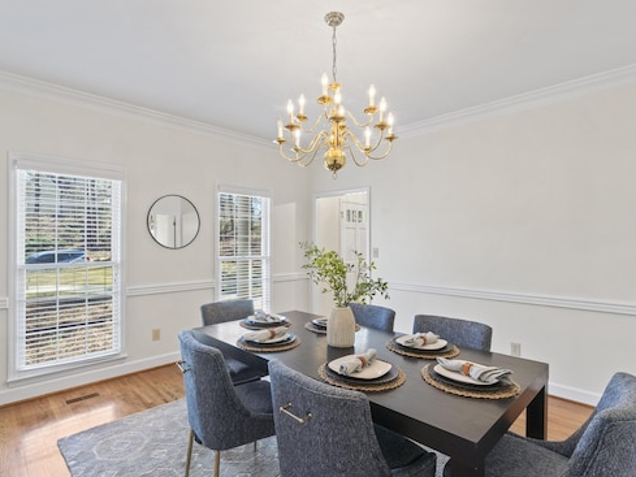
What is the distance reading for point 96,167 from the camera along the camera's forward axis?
328cm

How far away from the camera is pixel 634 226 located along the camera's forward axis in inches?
116

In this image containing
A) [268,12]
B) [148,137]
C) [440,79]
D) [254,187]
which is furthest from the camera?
[254,187]

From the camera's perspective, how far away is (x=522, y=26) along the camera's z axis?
2282mm

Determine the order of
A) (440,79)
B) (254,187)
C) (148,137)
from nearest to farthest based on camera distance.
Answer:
(440,79) < (148,137) < (254,187)

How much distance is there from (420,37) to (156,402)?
3.45 metres

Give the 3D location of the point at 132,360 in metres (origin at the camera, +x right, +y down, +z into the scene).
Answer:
(-1.91, 1.25, 3.55)

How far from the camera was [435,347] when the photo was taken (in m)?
1.99

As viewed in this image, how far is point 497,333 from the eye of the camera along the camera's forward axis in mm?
3603

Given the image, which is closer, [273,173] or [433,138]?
[433,138]

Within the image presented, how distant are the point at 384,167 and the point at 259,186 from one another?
1.61 meters

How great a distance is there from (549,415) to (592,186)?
6.23ft

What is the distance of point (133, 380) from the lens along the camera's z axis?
3433 millimetres

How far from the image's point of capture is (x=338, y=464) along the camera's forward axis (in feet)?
4.13

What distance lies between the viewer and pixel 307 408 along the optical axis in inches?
50.7

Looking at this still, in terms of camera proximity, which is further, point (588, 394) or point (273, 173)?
point (273, 173)

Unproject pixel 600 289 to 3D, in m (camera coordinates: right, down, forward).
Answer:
(2.30, 0.42, 3.10)

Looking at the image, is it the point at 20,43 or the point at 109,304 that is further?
the point at 109,304

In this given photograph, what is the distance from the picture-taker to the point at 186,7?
1983 millimetres

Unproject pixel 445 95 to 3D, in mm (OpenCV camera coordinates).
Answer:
(1150, -1308, 3354)

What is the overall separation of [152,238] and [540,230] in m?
3.76

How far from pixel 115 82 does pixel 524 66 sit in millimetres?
3288

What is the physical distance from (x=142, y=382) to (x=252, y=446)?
160 cm
